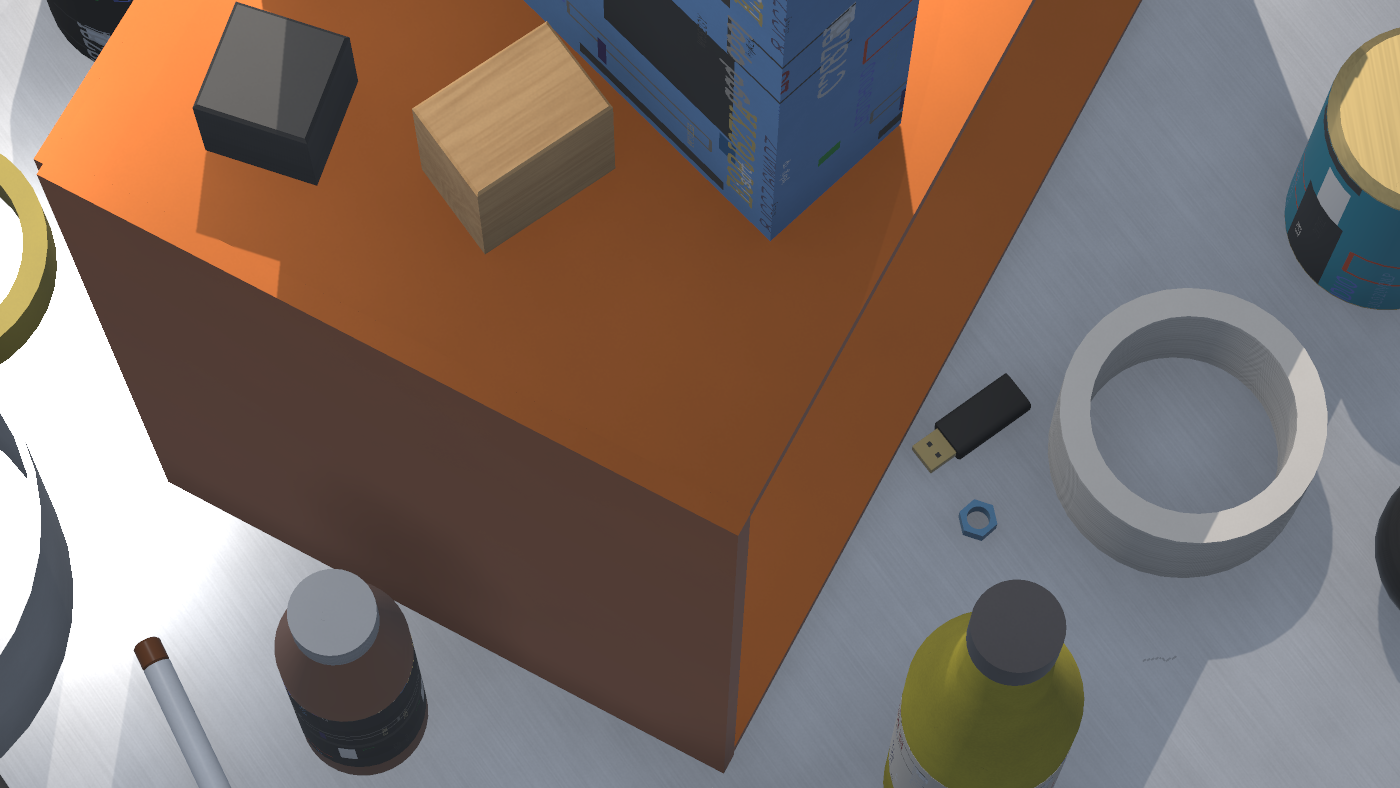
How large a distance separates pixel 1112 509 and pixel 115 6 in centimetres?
41.2

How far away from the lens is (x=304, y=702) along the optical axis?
1.33 meters

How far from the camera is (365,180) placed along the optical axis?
115.8 centimetres

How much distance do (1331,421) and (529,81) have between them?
46.9cm

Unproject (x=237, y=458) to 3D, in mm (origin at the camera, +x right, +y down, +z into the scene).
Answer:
(-163, 23, 1365)

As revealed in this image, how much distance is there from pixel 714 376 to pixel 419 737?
33.1cm

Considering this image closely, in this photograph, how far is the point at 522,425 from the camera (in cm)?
113.5

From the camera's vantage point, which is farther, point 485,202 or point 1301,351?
point 1301,351

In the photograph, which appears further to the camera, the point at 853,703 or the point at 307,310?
the point at 853,703

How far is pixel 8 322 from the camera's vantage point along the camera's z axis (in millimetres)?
1455

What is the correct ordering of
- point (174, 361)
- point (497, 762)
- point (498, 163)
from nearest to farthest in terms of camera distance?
1. point (498, 163)
2. point (174, 361)
3. point (497, 762)

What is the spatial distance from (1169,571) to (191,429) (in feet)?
1.20

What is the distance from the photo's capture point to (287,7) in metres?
1.18

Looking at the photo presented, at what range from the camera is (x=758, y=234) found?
1154mm

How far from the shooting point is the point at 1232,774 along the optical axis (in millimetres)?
1429

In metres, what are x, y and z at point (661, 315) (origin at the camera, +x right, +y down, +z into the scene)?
(-0.011, -0.023, 1.146)

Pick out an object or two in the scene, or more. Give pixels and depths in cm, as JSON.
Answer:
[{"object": "bottle", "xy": [351, 673], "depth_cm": 131.3}, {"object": "nut", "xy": [978, 508], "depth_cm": 145.6}]

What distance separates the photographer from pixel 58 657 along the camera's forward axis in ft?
4.69
